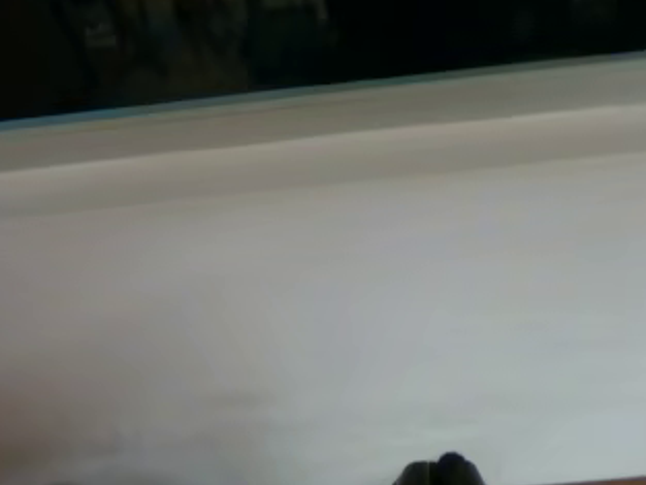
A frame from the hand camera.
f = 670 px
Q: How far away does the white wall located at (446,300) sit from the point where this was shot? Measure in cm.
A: The depth is 42.1 centimetres.
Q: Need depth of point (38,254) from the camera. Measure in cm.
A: About 42.5 centimetres.
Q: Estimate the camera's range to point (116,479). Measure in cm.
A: The camera is 59.7 centimetres from point (116,479).
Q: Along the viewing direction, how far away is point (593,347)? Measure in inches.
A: Point (593,347) sits about 17.4 inches away.
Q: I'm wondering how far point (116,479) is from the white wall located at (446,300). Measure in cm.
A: Roughly 34.5 centimetres in a straight line.
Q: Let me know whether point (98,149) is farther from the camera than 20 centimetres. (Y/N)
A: Y
